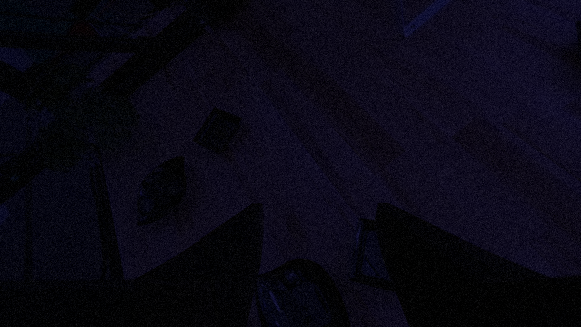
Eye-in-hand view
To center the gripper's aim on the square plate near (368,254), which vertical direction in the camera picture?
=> down
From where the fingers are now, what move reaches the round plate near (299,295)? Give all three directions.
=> left 0.3 inches, down 6.7 inches, forward 5.1 inches
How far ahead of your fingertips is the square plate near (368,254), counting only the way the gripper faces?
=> roughly 5.8 inches
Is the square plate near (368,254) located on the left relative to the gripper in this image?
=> no
